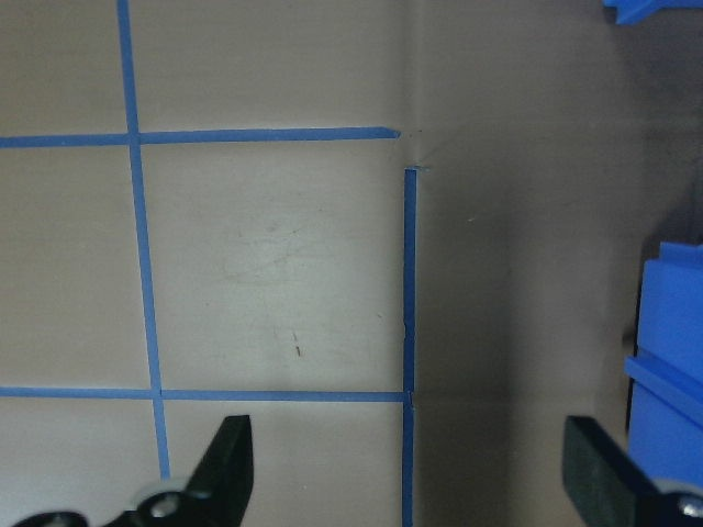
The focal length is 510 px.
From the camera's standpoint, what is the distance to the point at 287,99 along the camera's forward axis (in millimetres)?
423

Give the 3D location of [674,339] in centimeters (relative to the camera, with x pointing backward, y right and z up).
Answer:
(-36.1, 22.7, -5.4)

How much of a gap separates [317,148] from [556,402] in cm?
30.9

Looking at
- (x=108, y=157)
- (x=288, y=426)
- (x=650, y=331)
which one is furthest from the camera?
(x=288, y=426)

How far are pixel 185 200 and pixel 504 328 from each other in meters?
0.303

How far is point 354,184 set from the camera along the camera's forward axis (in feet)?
1.420

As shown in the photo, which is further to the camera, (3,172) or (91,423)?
(91,423)

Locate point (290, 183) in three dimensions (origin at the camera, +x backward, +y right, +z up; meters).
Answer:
(-0.436, -0.056, 0.069)

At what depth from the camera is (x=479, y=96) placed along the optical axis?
413 millimetres

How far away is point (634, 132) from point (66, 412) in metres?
0.571

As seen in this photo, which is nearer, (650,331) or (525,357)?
(650,331)

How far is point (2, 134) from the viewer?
444mm

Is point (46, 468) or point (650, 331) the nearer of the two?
point (650, 331)

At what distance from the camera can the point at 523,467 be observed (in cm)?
47.2

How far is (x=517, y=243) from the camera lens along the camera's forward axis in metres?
0.433

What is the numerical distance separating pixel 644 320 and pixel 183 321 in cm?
39.2

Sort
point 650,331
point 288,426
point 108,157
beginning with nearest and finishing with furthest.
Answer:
1. point 650,331
2. point 108,157
3. point 288,426

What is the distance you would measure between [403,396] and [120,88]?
0.366 m

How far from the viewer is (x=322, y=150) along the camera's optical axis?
429 millimetres

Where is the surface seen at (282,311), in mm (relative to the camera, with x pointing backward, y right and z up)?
(-459, -66, -43)

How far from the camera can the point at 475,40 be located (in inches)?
15.93

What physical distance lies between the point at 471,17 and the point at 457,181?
0.129 meters

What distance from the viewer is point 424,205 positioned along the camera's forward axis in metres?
0.432
